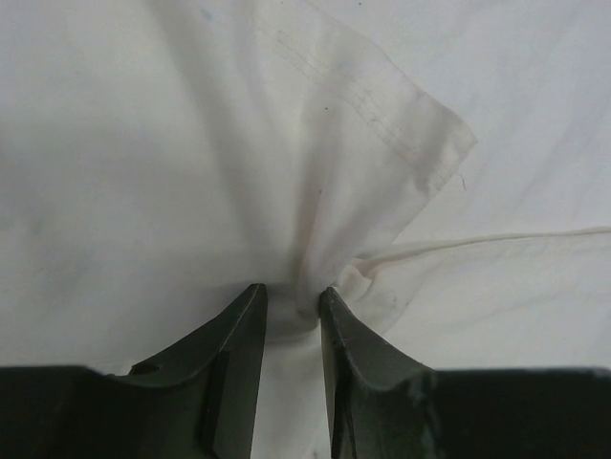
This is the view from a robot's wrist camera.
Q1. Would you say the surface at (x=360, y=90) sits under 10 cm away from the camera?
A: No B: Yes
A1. A

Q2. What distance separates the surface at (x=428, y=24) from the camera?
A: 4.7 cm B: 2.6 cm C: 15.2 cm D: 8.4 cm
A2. C

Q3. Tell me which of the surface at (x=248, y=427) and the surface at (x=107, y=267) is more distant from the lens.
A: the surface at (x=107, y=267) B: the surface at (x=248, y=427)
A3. A

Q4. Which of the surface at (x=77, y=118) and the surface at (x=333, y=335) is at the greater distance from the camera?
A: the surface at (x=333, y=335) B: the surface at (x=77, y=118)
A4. B

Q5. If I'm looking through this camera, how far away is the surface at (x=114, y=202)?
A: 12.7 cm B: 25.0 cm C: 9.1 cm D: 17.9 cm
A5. A

